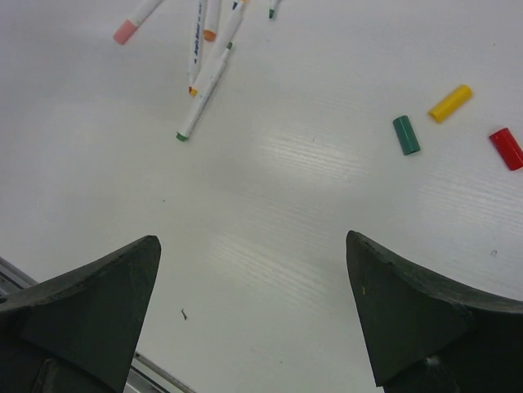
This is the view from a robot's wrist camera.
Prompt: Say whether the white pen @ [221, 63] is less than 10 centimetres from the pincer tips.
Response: No

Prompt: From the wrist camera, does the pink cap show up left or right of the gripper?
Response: Looks like left.

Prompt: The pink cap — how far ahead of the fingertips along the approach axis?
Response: Looks like 32.4 centimetres.

